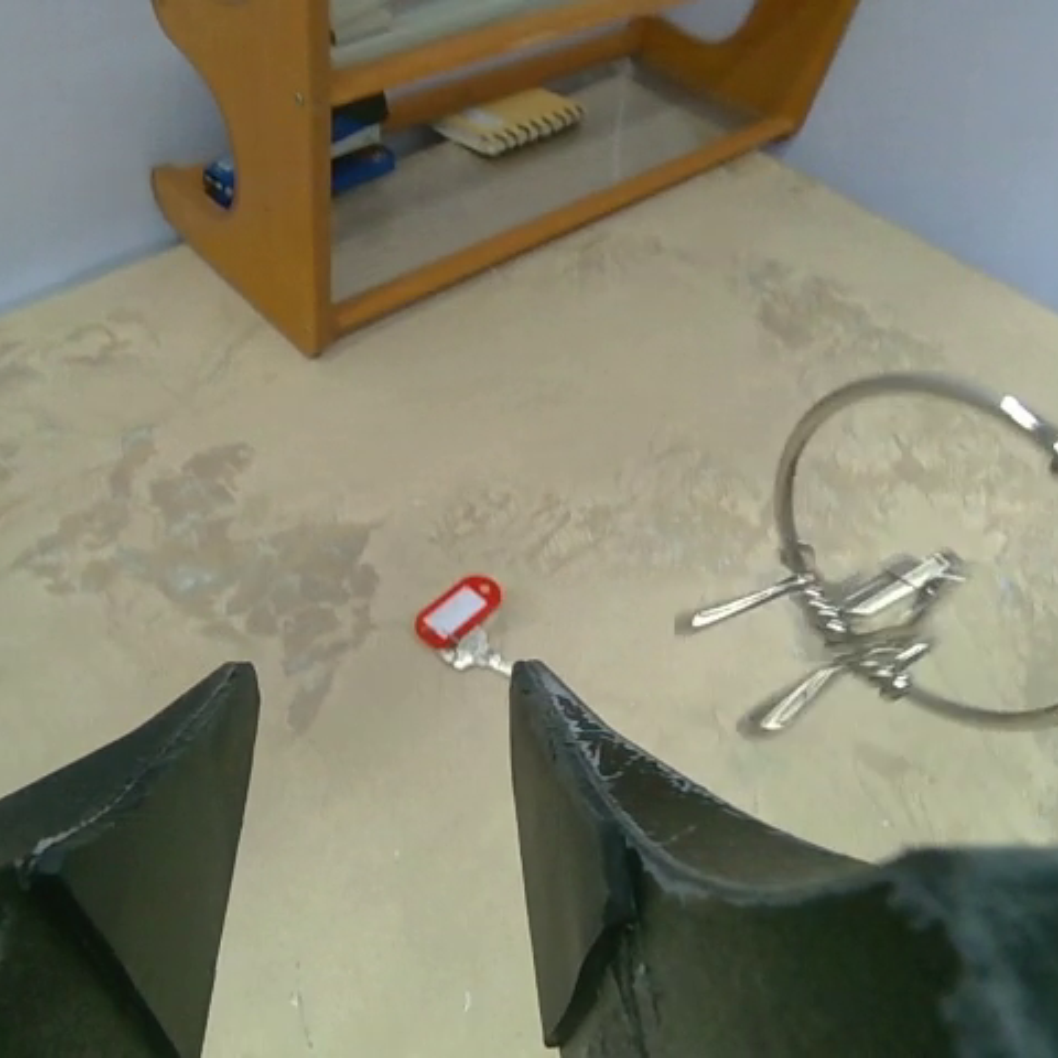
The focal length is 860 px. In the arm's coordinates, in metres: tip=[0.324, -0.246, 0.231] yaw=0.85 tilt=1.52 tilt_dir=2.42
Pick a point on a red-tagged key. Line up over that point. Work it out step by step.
Red-tagged key: pixel (474, 596)
Where the gripper would land: (390, 972)
Offset right in the picture ≈ 0.036 m
Offset up in the picture ≈ 0.165 m
Picture right, in the arm's axes = (cos(yaw), sin(yaw)) = (cos(0.85), sin(0.85)) = (0.660, 0.751)
Picture up, in the arm's axes = (-sin(yaw), cos(yaw)) = (-0.751, 0.660)
Move = offset right · picture right + offset up · picture up = 0.036 · (0.660, 0.751) + 0.165 · (-0.751, 0.660) = (-0.100, 0.136) m
Target = tip + move = (0.324, -0.246) + (-0.100, 0.136) = (0.224, -0.110) m
Length of the move = √((-0.100)² + 0.136²) = 0.169 m
Lined up to begin with (within 0.02 m)? 0.169 ≥ 0.02, so no
